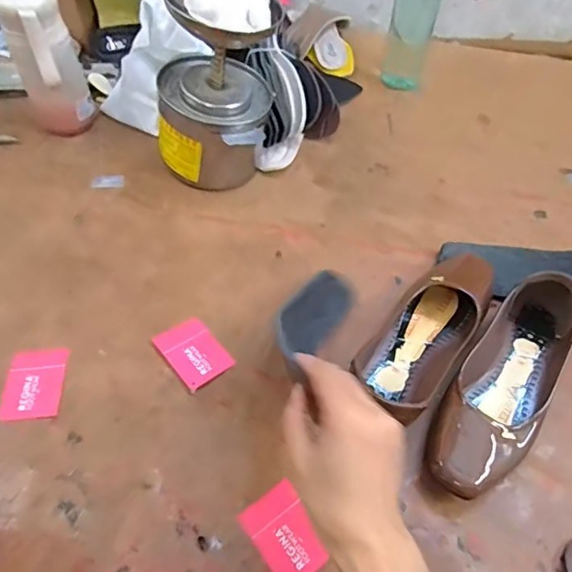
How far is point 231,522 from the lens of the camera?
1.374 ft

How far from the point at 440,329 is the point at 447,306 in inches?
1.25

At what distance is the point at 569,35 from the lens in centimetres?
88.9

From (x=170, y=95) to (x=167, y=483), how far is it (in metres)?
0.432

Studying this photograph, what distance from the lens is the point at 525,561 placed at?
39.7 cm

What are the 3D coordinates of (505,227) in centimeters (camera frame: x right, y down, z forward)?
(29.5, -7.8, 64.0)

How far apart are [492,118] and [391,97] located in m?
0.169

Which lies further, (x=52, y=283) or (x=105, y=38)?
(x=105, y=38)

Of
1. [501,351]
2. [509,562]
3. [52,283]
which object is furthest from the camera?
[52,283]

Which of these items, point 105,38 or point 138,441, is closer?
point 138,441

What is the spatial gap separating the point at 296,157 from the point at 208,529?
492mm

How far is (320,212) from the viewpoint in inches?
25.78

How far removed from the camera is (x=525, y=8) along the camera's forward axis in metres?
0.871

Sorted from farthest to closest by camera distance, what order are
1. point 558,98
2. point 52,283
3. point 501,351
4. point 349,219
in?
point 558,98 > point 349,219 > point 52,283 > point 501,351

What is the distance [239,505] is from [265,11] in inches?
19.41

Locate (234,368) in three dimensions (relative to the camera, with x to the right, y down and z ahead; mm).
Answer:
(-51, 84, 508)

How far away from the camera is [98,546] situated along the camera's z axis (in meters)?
0.411

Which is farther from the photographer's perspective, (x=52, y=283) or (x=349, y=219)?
(x=349, y=219)

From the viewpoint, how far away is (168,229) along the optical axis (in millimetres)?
617

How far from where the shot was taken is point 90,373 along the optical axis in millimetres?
502

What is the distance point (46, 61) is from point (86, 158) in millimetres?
119

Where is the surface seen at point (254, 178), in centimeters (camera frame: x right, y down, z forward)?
(-4.2, -14.9, 68.8)

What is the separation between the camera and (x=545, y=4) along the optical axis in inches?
33.83
